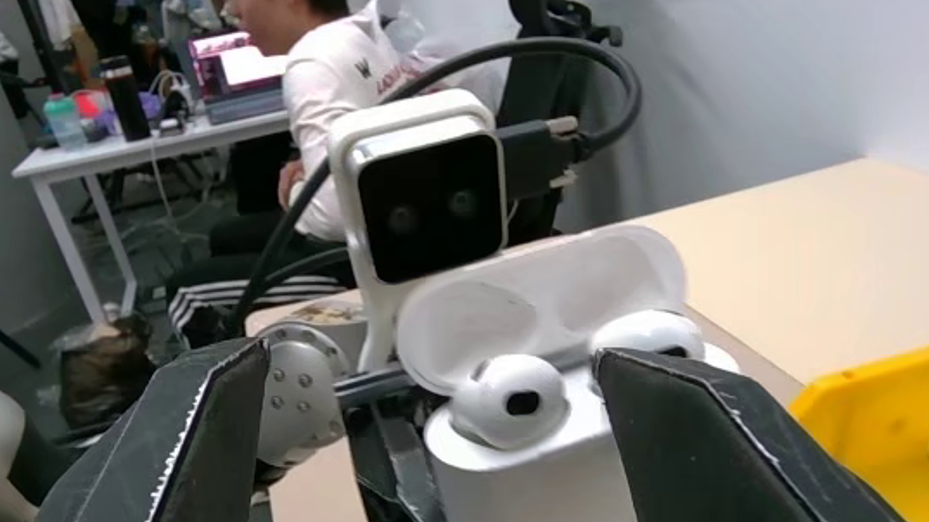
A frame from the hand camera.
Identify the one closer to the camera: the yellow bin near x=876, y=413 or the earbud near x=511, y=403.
Should be the earbud.
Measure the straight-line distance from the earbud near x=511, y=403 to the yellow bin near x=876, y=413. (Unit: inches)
approx 13 in
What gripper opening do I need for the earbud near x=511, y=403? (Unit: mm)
Best guess: 24 mm.
